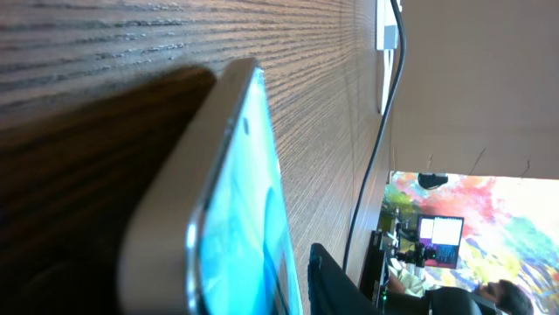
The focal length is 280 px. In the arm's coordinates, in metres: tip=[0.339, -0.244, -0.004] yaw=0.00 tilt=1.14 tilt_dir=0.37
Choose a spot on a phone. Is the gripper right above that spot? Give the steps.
Phone: at (206, 262)
Where the gripper would land: (240, 249)
Gap right in the picture ≈ -0.042 m
Gap up in the picture ≈ 0.019 m (measured parallel to the ground, though from here the point appears below the landing spot)
Picture right, in the arm's axes = (cos(yaw), sin(yaw)) = (cos(0.00), sin(0.00)) = (1.000, 0.000)
Picture up, in the arm's axes = (-sin(yaw), cos(yaw)) = (0.000, 1.000)
Move = gap right * picture right + gap up * picture up = -0.042 * (1.000, 0.000) + 0.019 * (0.000, 1.000) = (-0.042, 0.019) m
Target = tip + move = (0.339, -0.244) + (-0.042, 0.019) = (0.297, -0.225) m
Distance to move = sqrt((-0.042)^2 + 0.019^2) = 0.046 m
Lined up (within 0.02 m)? 0.046 >= 0.02, so no
